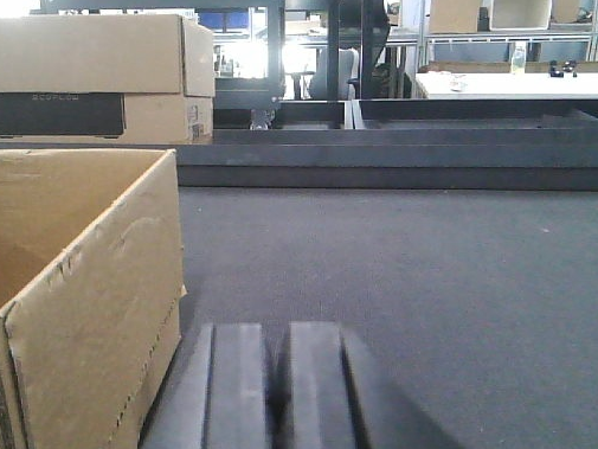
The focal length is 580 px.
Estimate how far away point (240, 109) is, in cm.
170.1
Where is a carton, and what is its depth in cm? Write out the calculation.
Location: (75, 78)
Edges: (66, 15), (66, 141)
Size in the image = 141 - 15 = 126 px
Actual size ~ 22.8 cm
Depth = focal length * actual size / size in the image = 580 * 22.8 / 126 = 105.0 cm
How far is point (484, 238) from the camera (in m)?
0.802
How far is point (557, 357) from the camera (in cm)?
54.3
